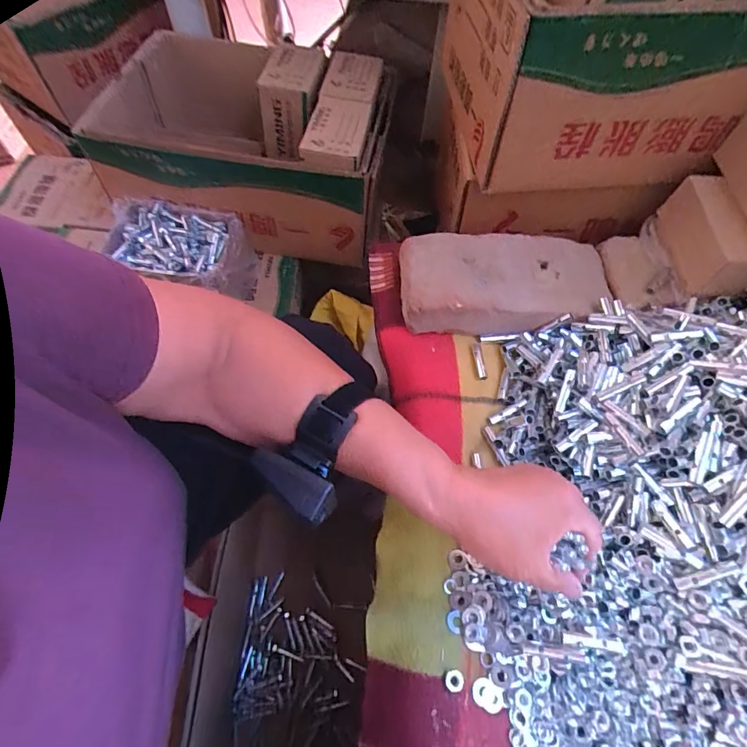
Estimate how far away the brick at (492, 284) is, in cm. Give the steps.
Endpoints: (400, 284), (607, 284)
True size ≈ 23.8 cm
Apparent size = 607 - 400 = 207 px
Focal length ≈ 430 px
Depth = focal length × true size / apparent size = 430 × 23.8 / 207 = 49.4 cm
